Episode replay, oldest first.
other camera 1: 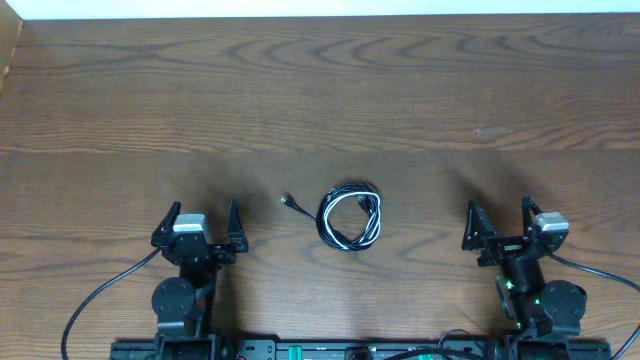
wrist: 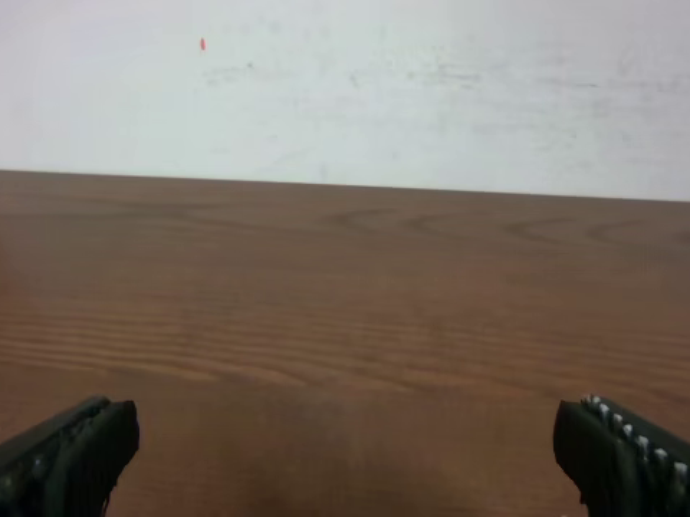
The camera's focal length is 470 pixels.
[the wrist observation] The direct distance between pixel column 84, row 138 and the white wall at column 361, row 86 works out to 363 millimetres.
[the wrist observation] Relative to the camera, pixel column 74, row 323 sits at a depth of 370 millimetres.
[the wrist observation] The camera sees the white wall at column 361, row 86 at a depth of 552 millimetres.
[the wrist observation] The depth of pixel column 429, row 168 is 598 millimetres.
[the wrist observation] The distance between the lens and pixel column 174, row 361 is 339 millimetres.
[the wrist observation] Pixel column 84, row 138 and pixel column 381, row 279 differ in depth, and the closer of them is pixel column 381, row 279.
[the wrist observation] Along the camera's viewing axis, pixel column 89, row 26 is 534 millimetres out.
